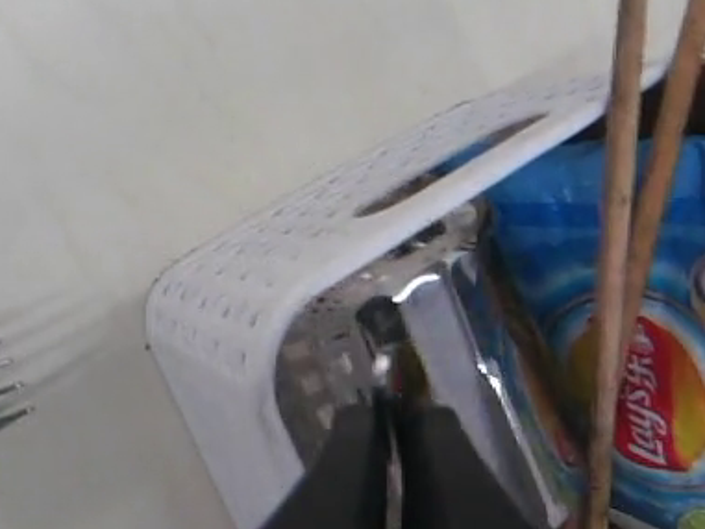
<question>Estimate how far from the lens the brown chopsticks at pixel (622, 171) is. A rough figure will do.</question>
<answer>189 millimeters</answer>
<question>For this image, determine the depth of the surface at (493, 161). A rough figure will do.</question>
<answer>179 millimeters</answer>
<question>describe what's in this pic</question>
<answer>A white plastic basket on a pale surface holds a blue Lay's bag and some shiny silver packaging, with two brown sticks at the right and dark gripper fingers at the bottom.</answer>
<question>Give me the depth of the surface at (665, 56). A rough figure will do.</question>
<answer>193 millimeters</answer>
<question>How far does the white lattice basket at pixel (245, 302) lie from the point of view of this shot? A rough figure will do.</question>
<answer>171 millimeters</answer>
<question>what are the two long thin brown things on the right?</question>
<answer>They're a pair of wooden sticks that look like chopsticks.</answer>
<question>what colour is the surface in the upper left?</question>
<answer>off-white</answer>
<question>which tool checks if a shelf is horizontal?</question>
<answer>a spirit level</answer>
